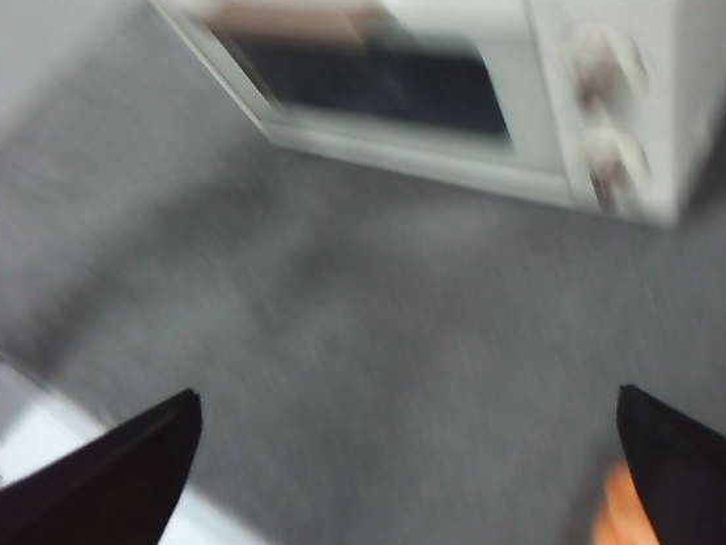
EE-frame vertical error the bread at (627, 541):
Down by 16.3 cm
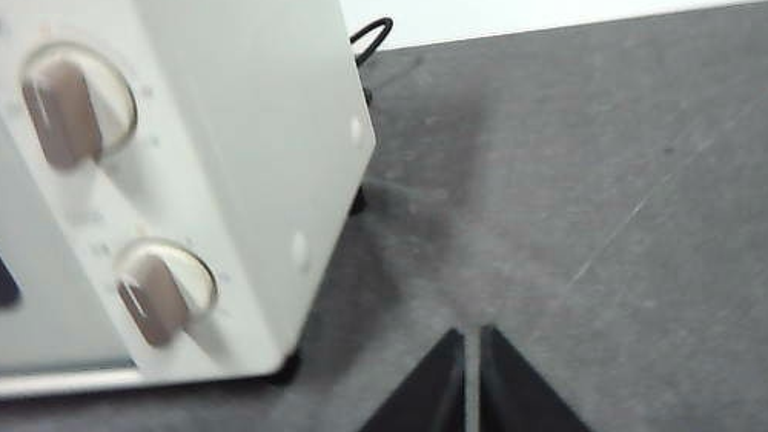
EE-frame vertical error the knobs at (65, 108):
Up by 1.6 cm
